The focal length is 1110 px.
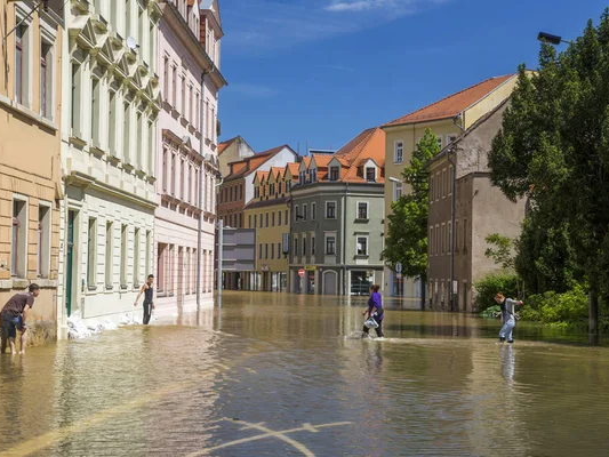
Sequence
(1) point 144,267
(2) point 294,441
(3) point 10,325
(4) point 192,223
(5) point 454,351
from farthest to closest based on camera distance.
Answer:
(4) point 192,223, (1) point 144,267, (5) point 454,351, (3) point 10,325, (2) point 294,441

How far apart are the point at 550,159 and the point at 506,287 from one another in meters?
21.9

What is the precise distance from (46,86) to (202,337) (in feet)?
26.7

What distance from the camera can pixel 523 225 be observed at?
48.0 meters

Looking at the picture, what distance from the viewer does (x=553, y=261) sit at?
154 ft

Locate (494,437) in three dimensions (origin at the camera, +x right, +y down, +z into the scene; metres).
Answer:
(1.97, 2.17, 11.57)

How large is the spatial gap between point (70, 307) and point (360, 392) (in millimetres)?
15673

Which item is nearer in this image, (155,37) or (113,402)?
(113,402)

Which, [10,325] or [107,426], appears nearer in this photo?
[107,426]

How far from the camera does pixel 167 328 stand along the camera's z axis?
34.6 metres

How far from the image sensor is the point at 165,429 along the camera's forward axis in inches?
467

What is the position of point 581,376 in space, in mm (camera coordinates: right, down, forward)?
(4858, 2600, 19540)

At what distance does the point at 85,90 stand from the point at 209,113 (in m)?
30.2

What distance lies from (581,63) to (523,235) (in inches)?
473

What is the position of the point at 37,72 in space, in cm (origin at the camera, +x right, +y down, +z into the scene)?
(-595, -347, 2482)

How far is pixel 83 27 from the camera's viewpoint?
93.8 feet

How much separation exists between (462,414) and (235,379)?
5.16 meters

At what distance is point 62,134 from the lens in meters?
27.1

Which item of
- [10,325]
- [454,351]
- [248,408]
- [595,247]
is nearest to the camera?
[248,408]

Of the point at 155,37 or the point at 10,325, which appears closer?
the point at 10,325

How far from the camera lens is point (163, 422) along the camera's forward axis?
12.4 metres

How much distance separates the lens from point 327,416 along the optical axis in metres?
13.1

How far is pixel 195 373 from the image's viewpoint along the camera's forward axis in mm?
18759
